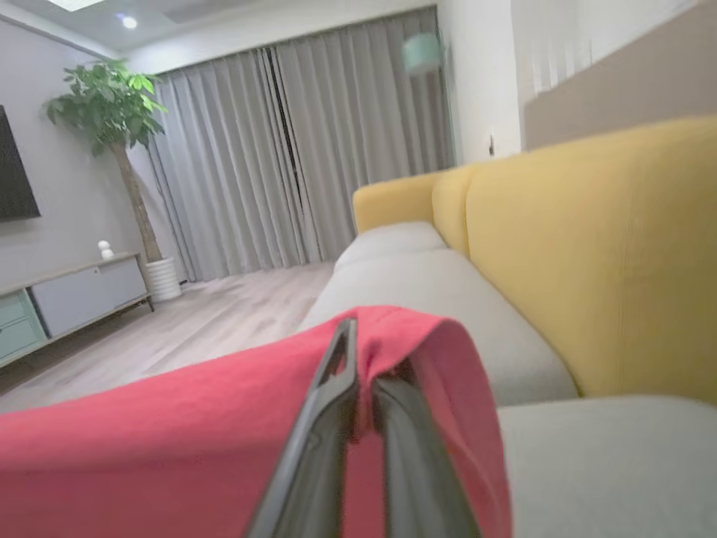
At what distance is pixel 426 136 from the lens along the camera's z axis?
3448 mm

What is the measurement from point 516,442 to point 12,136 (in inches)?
125.90

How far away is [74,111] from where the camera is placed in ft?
9.063

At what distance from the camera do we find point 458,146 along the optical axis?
316.0 cm

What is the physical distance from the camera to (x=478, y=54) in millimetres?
2156

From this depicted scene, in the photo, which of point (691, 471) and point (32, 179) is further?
point (32, 179)

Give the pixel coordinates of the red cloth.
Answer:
(180, 433)

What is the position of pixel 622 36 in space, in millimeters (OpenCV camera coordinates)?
(902, -796, 1276)

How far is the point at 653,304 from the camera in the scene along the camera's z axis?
1.603 ft

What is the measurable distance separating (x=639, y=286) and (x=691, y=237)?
0.083m

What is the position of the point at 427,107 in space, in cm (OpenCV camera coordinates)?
(61.7, -143.9, 339.8)

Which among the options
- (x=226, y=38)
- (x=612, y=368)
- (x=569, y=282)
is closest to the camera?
(x=612, y=368)

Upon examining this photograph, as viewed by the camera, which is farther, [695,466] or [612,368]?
[612,368]

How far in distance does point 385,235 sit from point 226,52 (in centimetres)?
246.8

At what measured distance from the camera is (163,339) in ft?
7.154

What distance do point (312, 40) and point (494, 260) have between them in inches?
123.04

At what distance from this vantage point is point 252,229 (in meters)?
3.789

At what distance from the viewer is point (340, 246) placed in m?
3.743
